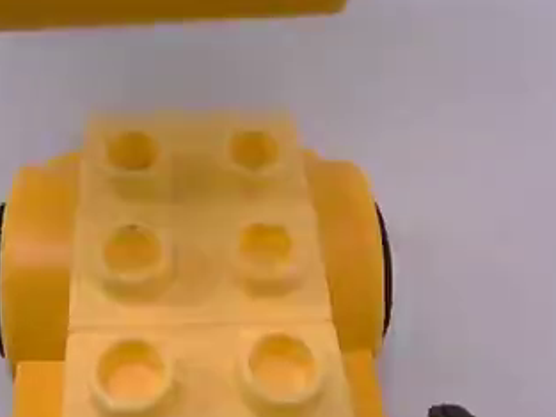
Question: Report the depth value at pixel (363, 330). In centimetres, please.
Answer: 9.8 centimeters

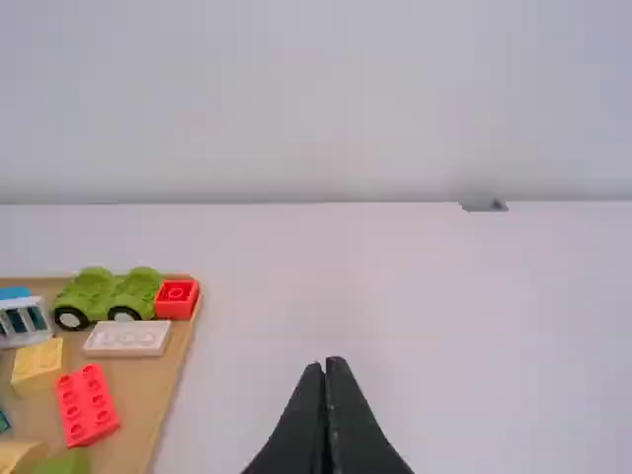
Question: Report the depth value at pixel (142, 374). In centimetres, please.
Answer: 31.1 centimeters

